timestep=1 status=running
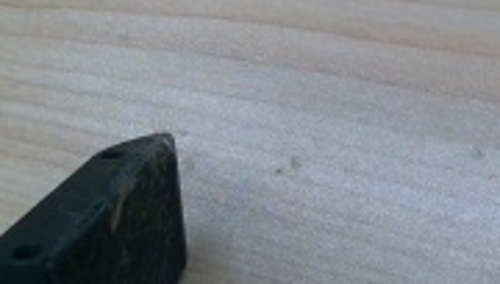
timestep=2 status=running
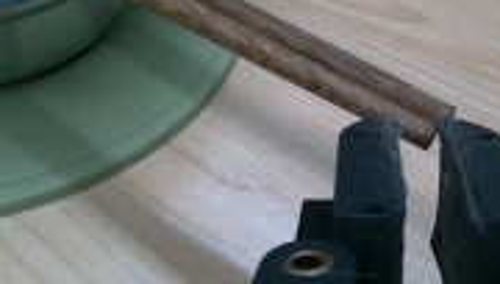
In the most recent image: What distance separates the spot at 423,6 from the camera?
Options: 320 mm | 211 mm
211 mm
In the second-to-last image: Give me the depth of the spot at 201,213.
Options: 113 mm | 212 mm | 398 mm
113 mm
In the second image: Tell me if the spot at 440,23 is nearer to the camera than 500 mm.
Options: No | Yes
Yes
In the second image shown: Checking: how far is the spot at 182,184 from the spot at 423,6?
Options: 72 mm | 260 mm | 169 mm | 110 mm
110 mm
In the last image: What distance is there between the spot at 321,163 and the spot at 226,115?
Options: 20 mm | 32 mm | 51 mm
32 mm
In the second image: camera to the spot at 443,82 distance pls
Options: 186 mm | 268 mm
186 mm
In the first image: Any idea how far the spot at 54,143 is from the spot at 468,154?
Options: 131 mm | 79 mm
79 mm
